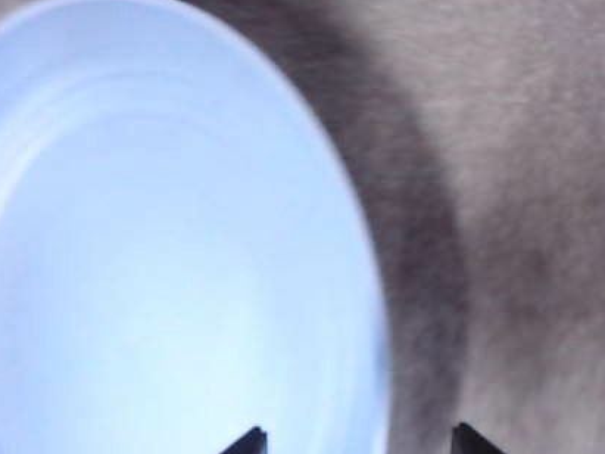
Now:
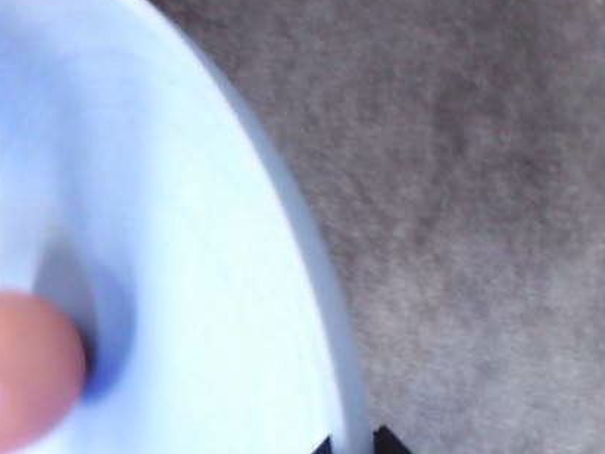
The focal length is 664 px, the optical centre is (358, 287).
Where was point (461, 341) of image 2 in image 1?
out of view
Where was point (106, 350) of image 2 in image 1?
out of view
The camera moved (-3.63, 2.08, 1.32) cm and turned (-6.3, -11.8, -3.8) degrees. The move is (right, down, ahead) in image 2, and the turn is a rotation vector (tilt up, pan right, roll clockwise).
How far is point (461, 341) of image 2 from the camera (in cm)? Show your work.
Match in image 1: out of view, so can't triangulate
Depth ≈ 19.7 cm
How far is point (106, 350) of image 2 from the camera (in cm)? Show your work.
Match in image 1: out of view, so can't triangulate
Depth ≈ 18.7 cm
